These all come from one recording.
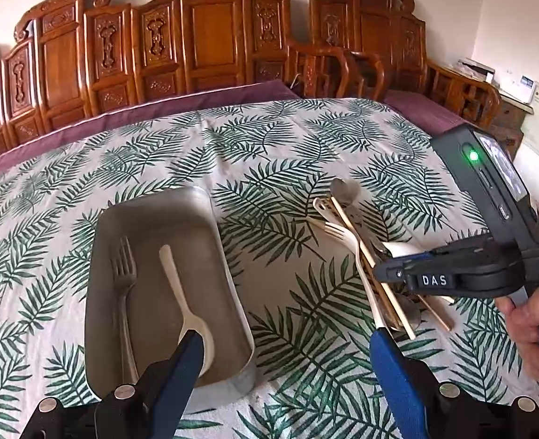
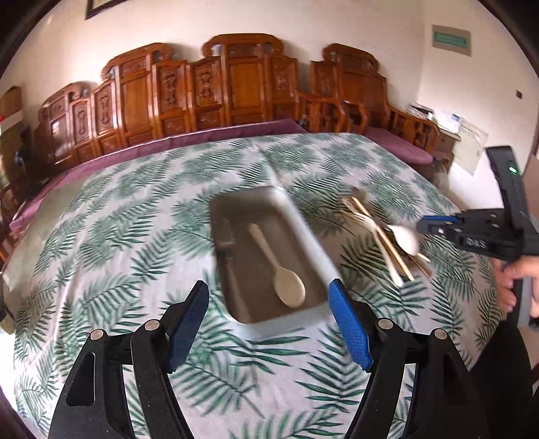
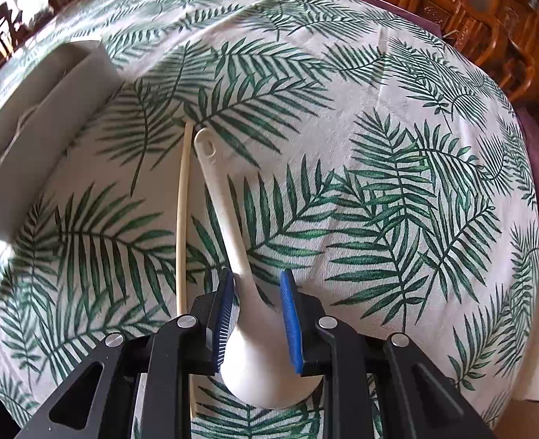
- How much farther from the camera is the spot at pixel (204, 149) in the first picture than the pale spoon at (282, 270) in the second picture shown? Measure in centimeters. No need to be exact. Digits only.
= 22
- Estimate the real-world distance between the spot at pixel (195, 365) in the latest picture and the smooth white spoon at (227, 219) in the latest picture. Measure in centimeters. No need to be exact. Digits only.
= 8
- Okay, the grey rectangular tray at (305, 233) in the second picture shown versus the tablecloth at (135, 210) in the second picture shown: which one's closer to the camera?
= grey rectangular tray
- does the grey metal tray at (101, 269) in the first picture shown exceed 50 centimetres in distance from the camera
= no
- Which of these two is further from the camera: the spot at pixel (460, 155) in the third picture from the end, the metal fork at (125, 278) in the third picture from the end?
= metal fork at (125, 278) in the third picture from the end
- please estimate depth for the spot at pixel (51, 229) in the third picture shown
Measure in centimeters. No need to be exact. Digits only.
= 13
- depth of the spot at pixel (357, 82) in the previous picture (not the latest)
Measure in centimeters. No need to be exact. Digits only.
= 117
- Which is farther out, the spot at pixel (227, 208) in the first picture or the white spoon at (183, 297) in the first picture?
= spot at pixel (227, 208) in the first picture
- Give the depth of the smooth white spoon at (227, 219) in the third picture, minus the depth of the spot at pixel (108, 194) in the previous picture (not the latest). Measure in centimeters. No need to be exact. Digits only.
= -29
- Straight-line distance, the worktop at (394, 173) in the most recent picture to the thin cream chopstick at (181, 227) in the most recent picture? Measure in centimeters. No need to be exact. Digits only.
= 15
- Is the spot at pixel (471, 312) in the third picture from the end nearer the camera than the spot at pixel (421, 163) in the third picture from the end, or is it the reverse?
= spot at pixel (471, 312) in the third picture from the end
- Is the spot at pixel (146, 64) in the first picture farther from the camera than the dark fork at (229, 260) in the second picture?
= yes
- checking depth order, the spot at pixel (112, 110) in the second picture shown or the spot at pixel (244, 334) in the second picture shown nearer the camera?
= spot at pixel (244, 334) in the second picture shown
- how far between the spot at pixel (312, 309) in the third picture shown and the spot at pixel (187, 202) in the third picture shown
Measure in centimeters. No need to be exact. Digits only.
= 10
